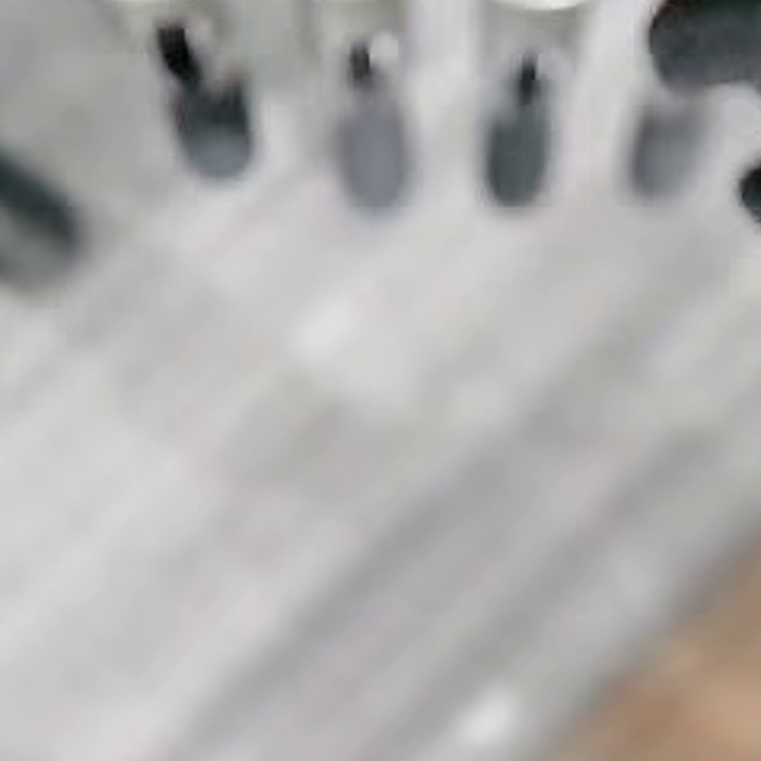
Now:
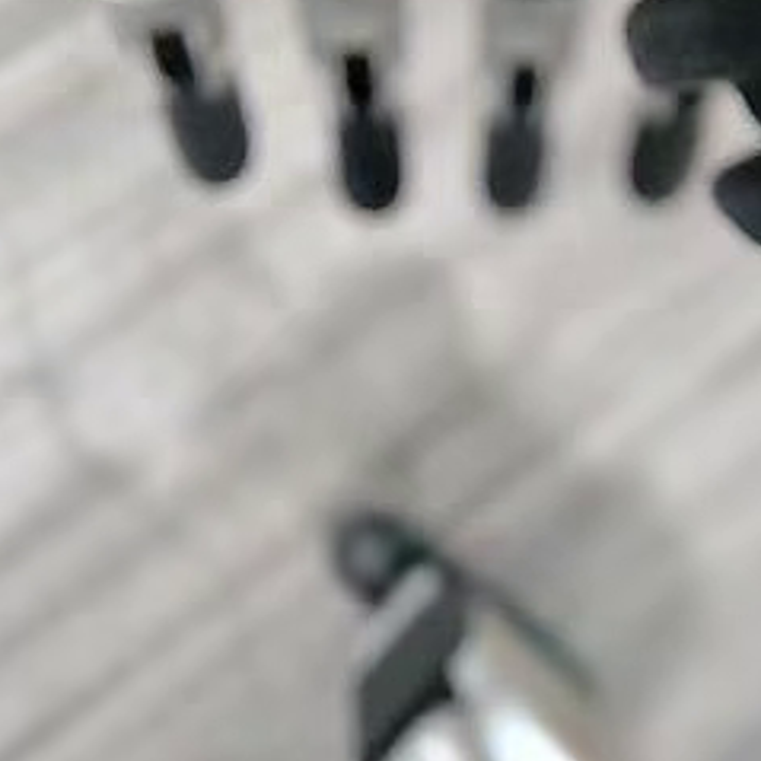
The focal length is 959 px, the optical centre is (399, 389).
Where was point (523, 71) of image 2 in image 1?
on the gripper
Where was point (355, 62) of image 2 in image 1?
on the gripper
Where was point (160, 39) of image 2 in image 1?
on the gripper
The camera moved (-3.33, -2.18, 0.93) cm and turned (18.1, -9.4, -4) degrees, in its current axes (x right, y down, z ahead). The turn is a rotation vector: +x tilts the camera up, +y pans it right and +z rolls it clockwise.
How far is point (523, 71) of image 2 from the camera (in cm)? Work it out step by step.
Match in image 1: it moves with the camera, so can't triangulate
Depth: about 19.0 cm
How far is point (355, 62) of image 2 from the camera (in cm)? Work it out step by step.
Match in image 1: it moves with the camera, so can't triangulate
Depth: about 15.4 cm
